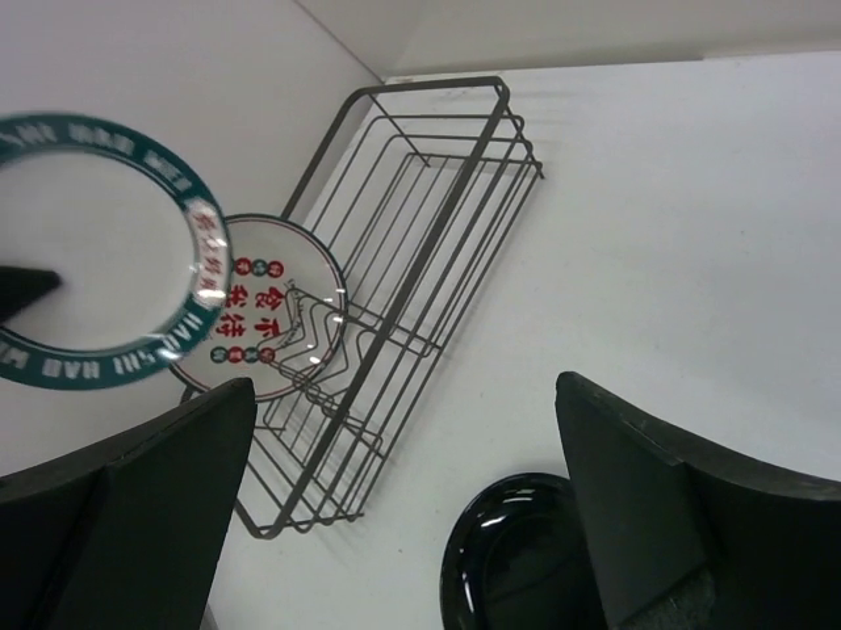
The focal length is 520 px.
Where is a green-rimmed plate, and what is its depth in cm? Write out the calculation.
Pixel: (103, 209)
Edge pixels: (115, 124), (115, 385)
Size in pixels = 385 − 124 = 261 px
Physical size ≈ 19.3 cm
Depth = focal length × physical size ÷ size in pixels = 520 × 19.3 ÷ 261 = 38.5 cm
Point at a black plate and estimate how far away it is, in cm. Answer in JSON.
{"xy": [515, 571], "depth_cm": 35.2}
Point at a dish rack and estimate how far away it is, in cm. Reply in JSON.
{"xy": [422, 200], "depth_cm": 59.5}
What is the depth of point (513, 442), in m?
0.40
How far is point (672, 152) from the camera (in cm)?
40.7
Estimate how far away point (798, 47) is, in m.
0.37
